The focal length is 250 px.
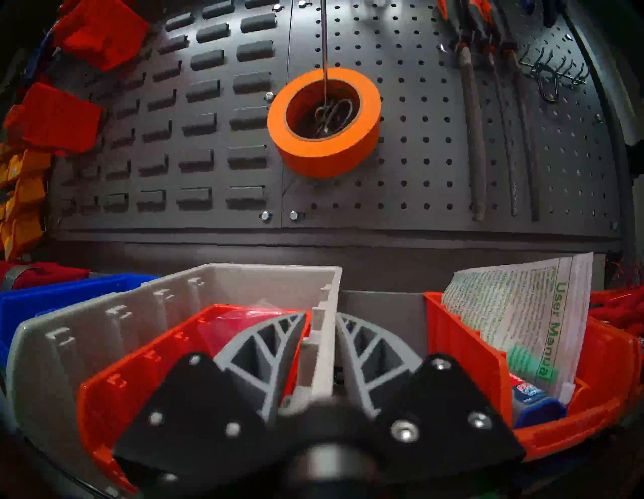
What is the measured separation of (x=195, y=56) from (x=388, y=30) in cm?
26.7

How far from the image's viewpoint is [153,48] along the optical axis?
324 millimetres

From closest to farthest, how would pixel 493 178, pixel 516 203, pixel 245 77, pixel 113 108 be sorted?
pixel 516 203 < pixel 493 178 < pixel 245 77 < pixel 113 108

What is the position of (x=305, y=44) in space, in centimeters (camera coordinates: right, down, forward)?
(-1.6, -26.4, 28.6)

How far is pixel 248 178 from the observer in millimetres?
299

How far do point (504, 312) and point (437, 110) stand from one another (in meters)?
0.227

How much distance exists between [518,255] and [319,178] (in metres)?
0.249

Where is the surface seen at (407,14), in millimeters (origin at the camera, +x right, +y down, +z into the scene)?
(118, -306, 264)

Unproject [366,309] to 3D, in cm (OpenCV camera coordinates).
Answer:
(4.9, 6.3, 24.4)

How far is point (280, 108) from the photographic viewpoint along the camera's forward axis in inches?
9.46

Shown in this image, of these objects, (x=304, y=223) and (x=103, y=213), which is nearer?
(x=304, y=223)

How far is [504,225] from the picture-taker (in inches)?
9.77

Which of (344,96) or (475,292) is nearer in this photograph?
(475,292)

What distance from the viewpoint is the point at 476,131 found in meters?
0.238

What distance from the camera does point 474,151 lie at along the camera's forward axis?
24.4cm

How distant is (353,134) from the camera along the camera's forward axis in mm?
218

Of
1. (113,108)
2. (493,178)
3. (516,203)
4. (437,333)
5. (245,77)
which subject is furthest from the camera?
(113,108)

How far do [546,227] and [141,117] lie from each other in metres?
0.563

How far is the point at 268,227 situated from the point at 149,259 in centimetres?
23.9

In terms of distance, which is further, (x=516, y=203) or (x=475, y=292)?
(x=516, y=203)

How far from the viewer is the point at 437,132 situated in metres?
0.262

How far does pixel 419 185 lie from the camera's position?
267mm

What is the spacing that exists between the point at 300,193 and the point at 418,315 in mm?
186
